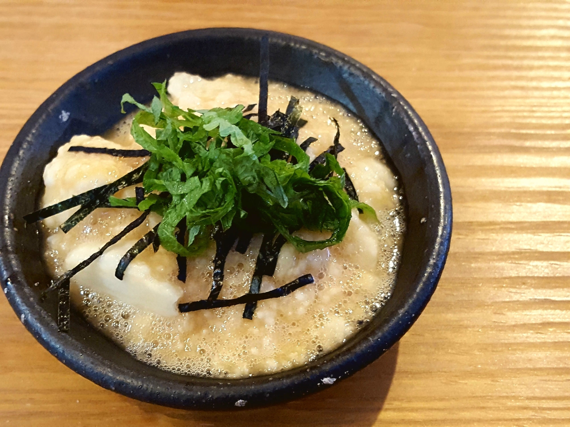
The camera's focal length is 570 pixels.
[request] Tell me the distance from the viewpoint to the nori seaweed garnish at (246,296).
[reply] Approximately 0.166 metres.
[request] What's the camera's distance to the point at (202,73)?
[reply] About 0.220 metres.
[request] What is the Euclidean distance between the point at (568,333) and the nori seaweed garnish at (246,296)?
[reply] About 0.116 metres apart.
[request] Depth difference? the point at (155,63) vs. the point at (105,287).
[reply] Close to 0.036 metres.
